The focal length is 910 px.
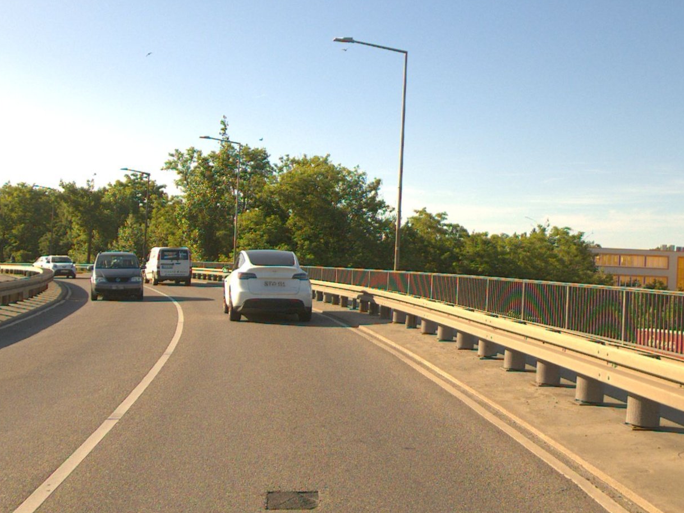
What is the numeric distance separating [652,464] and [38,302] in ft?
78.3

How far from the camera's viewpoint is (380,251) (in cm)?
7218

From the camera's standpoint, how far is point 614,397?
935cm

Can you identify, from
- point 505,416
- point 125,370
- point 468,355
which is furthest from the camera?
point 468,355

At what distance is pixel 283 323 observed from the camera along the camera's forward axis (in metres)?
20.2

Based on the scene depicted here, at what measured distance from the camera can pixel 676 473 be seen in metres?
6.02

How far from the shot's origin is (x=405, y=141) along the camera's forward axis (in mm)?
32076

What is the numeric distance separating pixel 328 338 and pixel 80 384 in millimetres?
6697

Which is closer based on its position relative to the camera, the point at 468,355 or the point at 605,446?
the point at 605,446

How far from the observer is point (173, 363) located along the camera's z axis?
1296 centimetres

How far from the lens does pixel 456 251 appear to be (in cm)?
6940

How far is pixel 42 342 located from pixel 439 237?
64.6 metres

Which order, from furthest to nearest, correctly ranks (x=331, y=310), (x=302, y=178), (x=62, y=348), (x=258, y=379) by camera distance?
(x=302, y=178) → (x=331, y=310) → (x=62, y=348) → (x=258, y=379)

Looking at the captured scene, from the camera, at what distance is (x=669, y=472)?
6.04 m

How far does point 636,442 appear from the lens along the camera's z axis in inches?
276

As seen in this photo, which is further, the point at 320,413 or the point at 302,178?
the point at 302,178

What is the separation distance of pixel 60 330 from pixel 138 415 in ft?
35.0

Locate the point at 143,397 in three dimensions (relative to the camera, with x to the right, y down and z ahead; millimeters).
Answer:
(-2151, 1453, 9893)

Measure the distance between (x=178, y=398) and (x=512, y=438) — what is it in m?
3.87

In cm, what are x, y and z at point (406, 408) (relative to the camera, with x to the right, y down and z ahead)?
(65, 145, 912)

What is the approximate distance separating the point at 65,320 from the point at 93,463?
15204 mm

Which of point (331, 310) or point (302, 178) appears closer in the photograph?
point (331, 310)

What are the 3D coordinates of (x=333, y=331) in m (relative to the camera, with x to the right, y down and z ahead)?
(-0.18, 1.43, 18.21)
